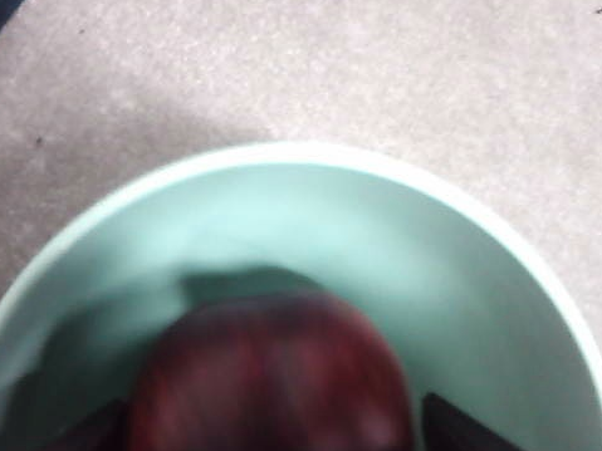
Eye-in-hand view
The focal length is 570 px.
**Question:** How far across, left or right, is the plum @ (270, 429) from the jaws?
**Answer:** left 0.2 cm

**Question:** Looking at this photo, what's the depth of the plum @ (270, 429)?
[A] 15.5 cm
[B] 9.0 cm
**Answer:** B

